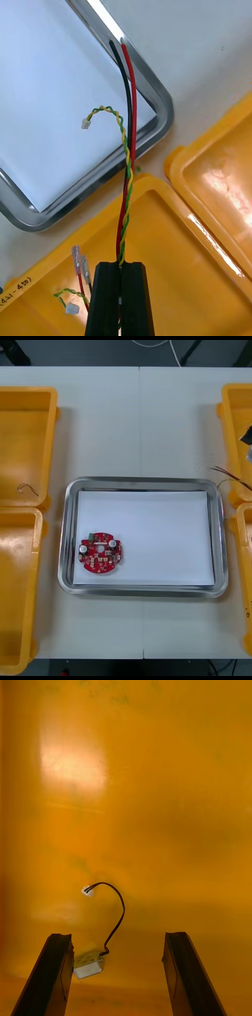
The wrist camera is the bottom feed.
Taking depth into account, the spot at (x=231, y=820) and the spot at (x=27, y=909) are 149 mm apart.
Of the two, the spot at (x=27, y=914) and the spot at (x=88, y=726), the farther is the spot at (x=27, y=914).
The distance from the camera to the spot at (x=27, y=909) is 142 mm.
